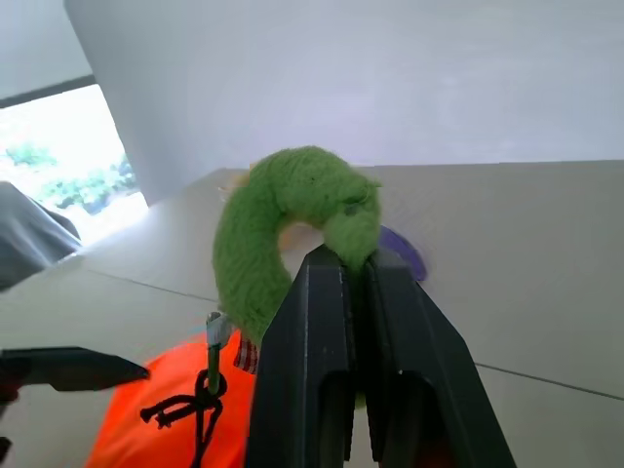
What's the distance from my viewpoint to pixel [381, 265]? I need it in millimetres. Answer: 80
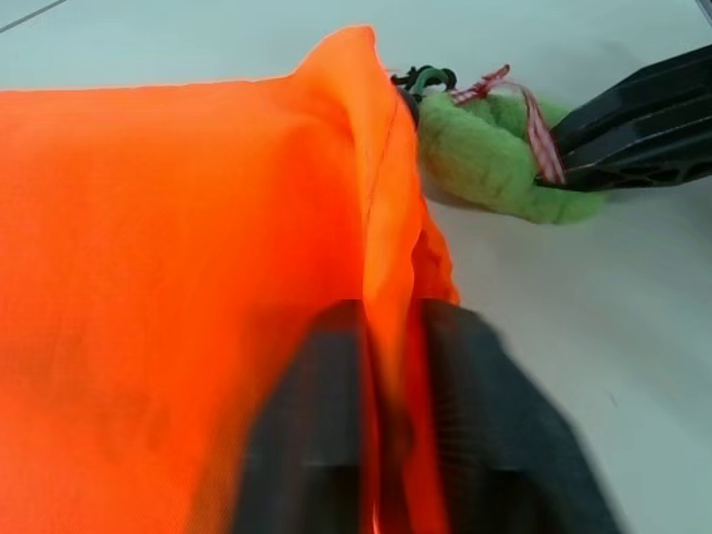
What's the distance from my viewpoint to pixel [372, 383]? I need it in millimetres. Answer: 80
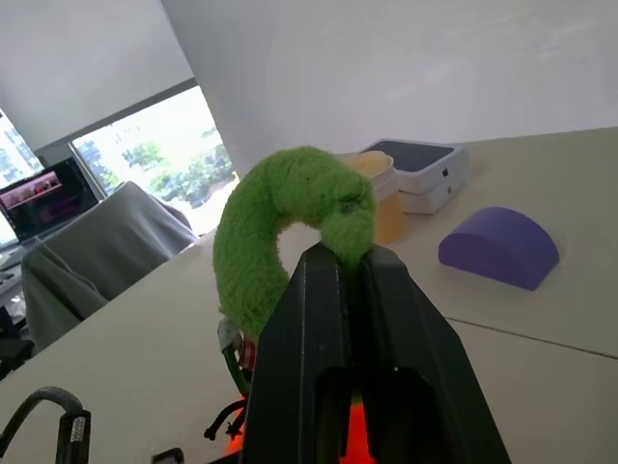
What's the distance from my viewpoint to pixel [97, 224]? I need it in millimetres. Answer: 946
